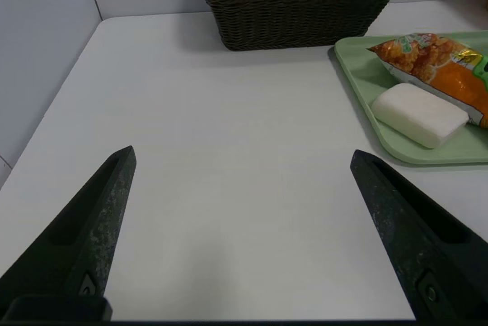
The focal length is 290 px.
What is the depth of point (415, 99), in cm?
33.1
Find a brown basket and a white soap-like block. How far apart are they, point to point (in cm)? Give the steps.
Brown basket: at (261, 24), depth ≈ 43.1 cm
White soap-like block: at (420, 114), depth ≈ 31.4 cm
Offset across the image ≈ 21.9 cm
Depth offset = 43.1 - 31.4 = 11.7 cm
Distance = √(offset across the image² + depth offset²) = √(21.9² + 11.7²) = 24.8 cm
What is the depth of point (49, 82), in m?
0.421
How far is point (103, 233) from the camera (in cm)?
8.8
